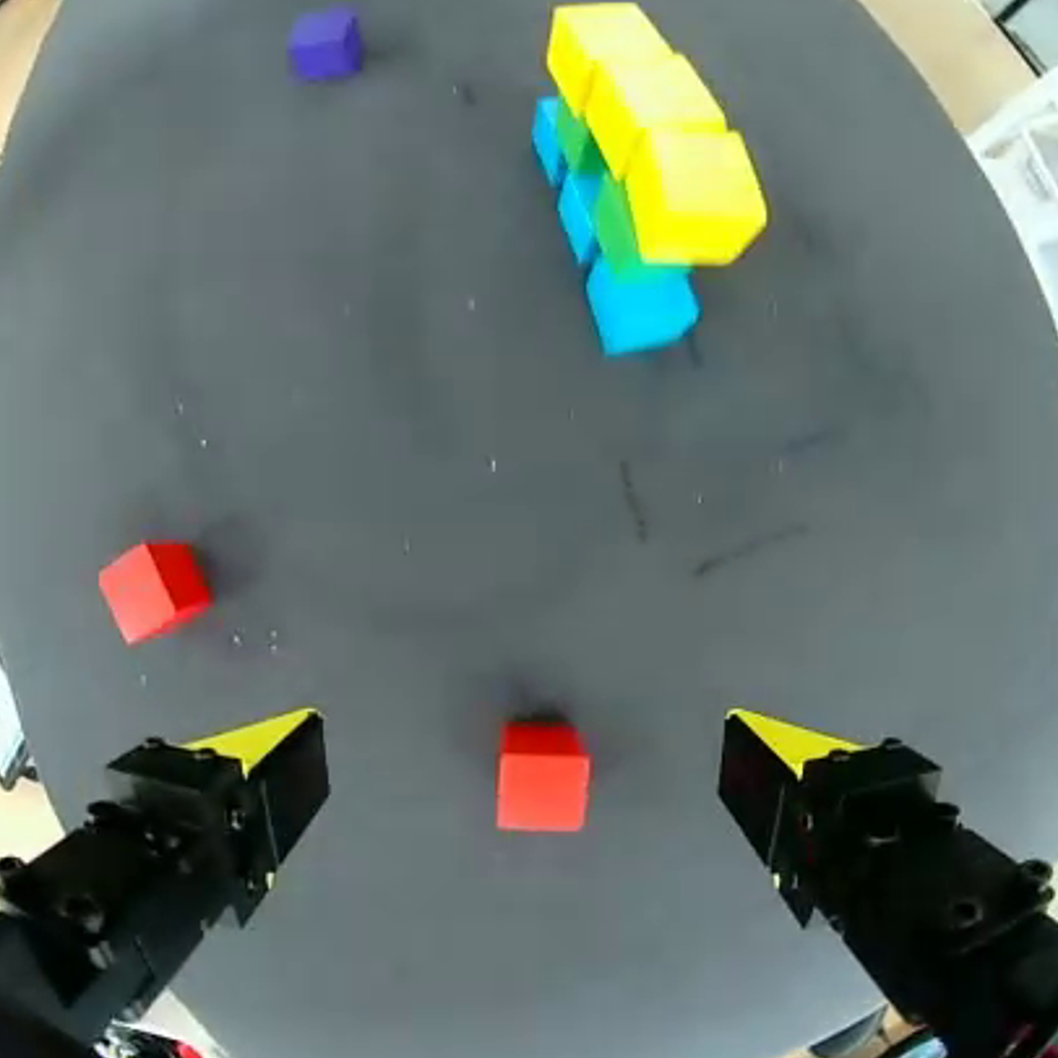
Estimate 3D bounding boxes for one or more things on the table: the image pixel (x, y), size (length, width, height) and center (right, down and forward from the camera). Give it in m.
red cube: [149, 590], [0.035, 0.034, 0.031], [-0.145, 0.025, 0.182] m
red cube: [545, 767], [0.033, 0.029, 0.032], [0.004, 0.089, 0.188] m

